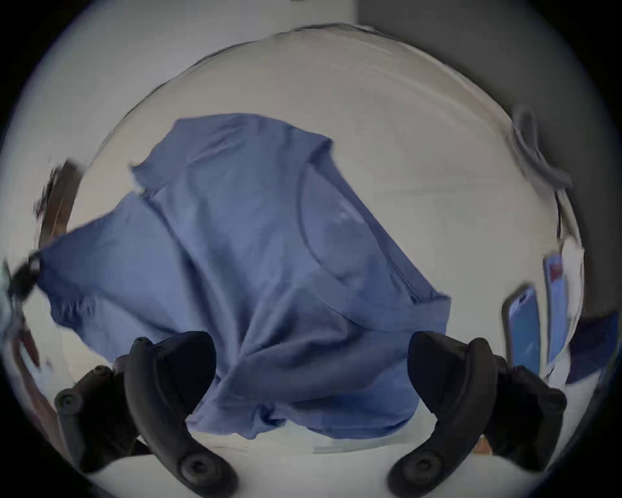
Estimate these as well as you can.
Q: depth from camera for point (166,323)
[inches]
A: 6.2 in.
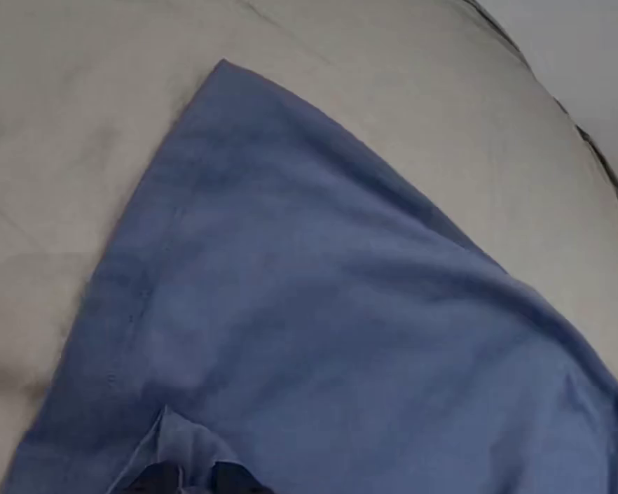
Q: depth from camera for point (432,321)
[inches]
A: 6.8 in.
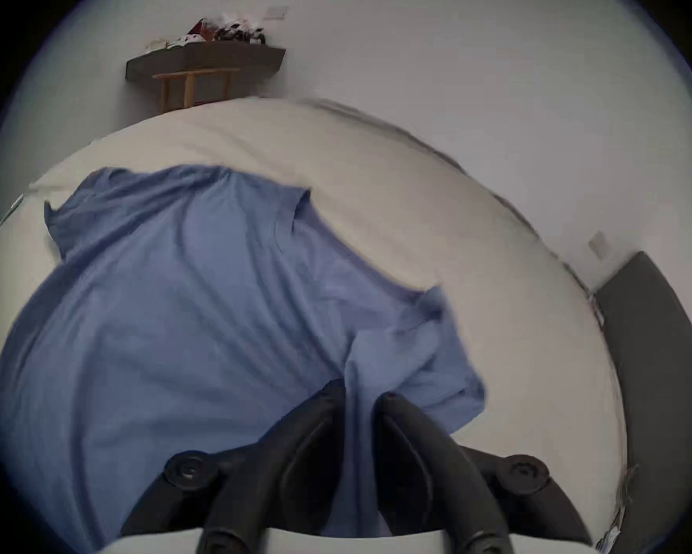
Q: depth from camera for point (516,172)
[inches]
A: 29.7 in.
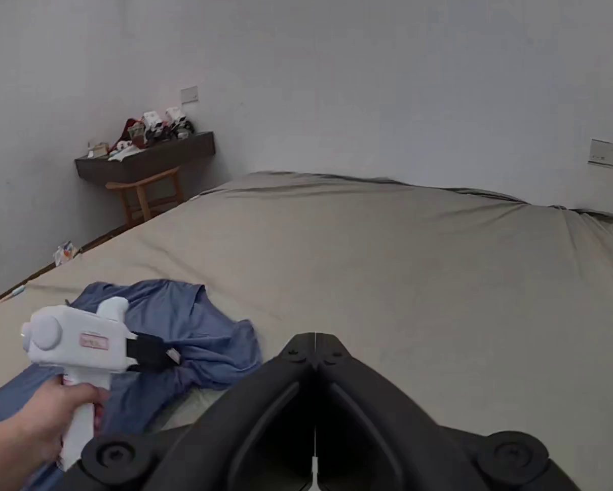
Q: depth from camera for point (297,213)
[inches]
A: 39.5 in.
